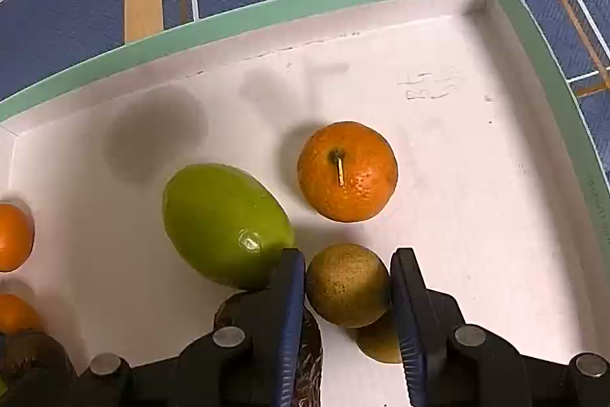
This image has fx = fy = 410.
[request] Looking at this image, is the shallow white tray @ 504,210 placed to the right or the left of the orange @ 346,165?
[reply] right
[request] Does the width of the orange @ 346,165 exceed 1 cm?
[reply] yes
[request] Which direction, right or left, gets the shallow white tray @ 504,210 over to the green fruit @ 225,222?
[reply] left
